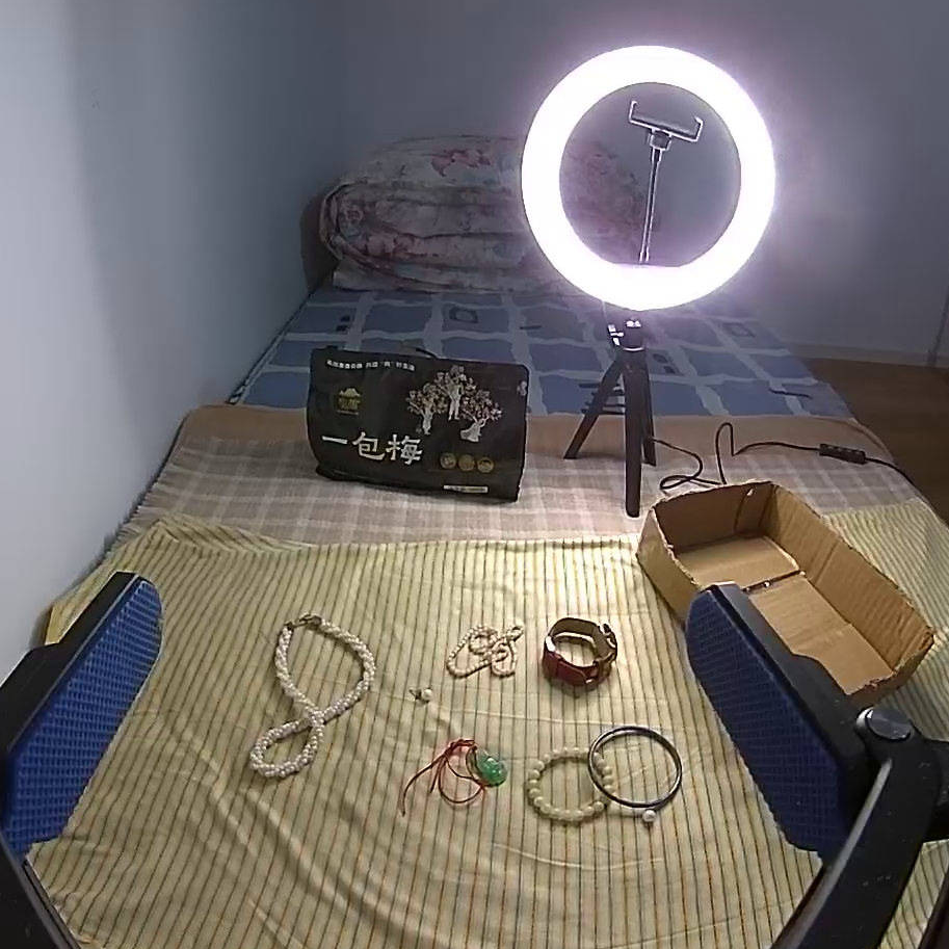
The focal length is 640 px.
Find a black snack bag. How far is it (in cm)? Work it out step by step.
Pixel: (424, 423)
Endpoints: (307, 413), (525, 433)
Apparent size = √((525 − 307)² + (433 − 413)²) = 219 px
Physical size ≈ 23.6 cm
Distance = focal length × physical size ÷ apparent size = 640 × 23.6 ÷ 219 = 69.0 cm
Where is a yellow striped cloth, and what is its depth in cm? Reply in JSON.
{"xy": [228, 897], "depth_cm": 29.1}
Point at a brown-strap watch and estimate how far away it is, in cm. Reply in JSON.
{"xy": [569, 671], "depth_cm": 45.0}
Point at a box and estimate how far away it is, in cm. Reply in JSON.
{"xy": [754, 535], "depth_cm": 59.3}
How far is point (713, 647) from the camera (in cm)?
9.7
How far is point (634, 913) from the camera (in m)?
0.28
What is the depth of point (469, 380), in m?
0.66
